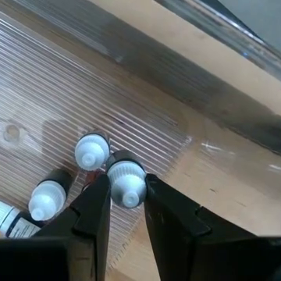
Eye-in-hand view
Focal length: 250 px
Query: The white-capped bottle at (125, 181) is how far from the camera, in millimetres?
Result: It's roughly 97 millimetres from the lens.
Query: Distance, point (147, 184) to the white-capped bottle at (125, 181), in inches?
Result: Just about 0.3 inches.
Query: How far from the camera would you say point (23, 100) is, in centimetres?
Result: 15.4 centimetres.
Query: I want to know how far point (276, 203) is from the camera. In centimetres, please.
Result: Maybe 18.1 centimetres.
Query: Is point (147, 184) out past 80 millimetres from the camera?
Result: yes
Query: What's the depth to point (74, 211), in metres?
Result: It's roughly 0.069 metres from the lens.
